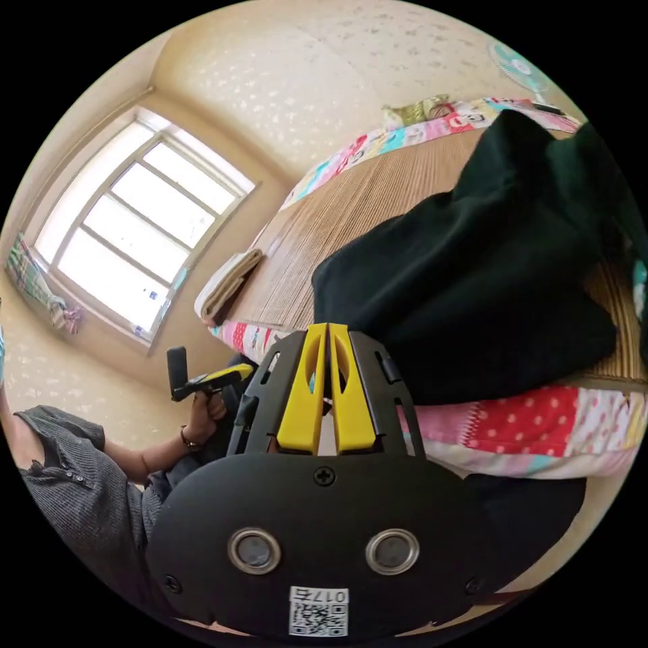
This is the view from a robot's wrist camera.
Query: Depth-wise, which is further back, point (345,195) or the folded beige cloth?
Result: The folded beige cloth
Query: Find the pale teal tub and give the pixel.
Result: No pale teal tub in view
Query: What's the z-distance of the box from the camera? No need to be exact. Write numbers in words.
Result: No box in this image
